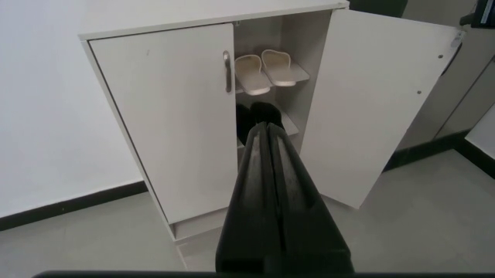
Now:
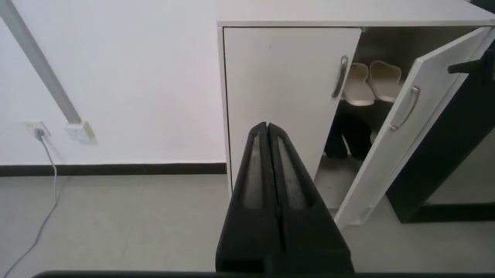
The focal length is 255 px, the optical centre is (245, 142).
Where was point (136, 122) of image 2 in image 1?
[36, 158]
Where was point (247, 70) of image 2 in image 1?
[130, 81]
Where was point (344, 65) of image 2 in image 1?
[227, 60]
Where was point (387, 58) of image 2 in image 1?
[279, 46]
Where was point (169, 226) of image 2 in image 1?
[105, 260]
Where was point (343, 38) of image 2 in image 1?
[217, 35]
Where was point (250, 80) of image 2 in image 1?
[138, 91]
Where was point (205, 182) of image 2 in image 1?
[137, 202]
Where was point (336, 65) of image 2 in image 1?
[219, 61]
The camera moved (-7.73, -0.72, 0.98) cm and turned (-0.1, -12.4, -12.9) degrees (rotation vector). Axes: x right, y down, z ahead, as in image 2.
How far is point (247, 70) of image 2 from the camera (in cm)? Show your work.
Match in image 1: (130, 81)
Lens distortion: small
With the camera's turn undone = (130, 81) rotated by (0.1, 12.4, 12.9) degrees = (206, 68)
Disparity in x = 206 - 247 = -41 px
Pixels from centre = 206 - 245 = -39 px
Depth = (focal length * move right - pixels from centre * move ahead) / disparity = (255 * (-7.73) - (-39) * 0.98) / (-41) = (-1971.15 - (-38.22)) / (-41) = -1932.93 / (-41) = 47.1 cm
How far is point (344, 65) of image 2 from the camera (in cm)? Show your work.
Match in image 1: (227, 60)
Lens distortion: small
With the camera's turn undone = (227, 60) rotated by (0.1, 12.4, 12.9) degrees = (301, 62)
Disparity in x = 301 - 344 = -43 px
Pixels from centre = 301 - 245 = 56 px
Depth = (focal length * move right - pixels from centre * move ahead) / disparity = (255 * (-7.73) - 56 * 0.98) / (-43) = (-1971.15 - 54.88) / (-43) = -2026.03 / (-43) = 47.1 cm
